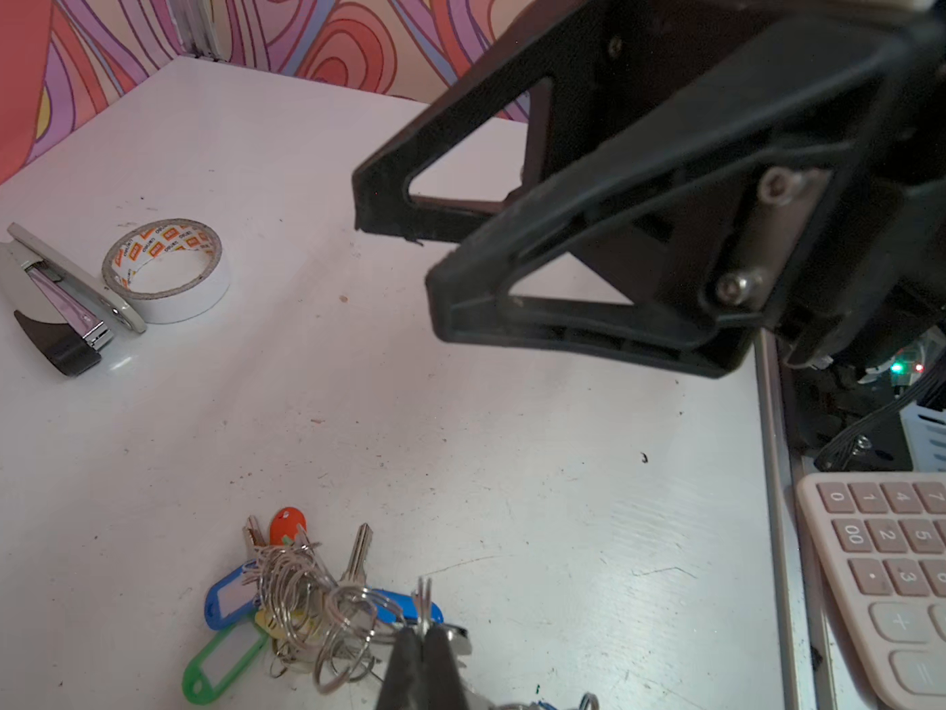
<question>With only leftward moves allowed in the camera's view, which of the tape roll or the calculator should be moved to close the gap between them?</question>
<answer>the calculator</answer>
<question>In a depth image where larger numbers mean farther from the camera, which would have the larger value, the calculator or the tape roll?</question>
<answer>the tape roll</answer>
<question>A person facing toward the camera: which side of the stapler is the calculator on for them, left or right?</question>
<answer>left</answer>
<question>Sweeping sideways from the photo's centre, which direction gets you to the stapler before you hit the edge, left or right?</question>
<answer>left</answer>
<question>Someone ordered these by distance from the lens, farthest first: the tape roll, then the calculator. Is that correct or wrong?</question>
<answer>correct</answer>
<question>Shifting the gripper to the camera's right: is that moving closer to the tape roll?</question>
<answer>no</answer>
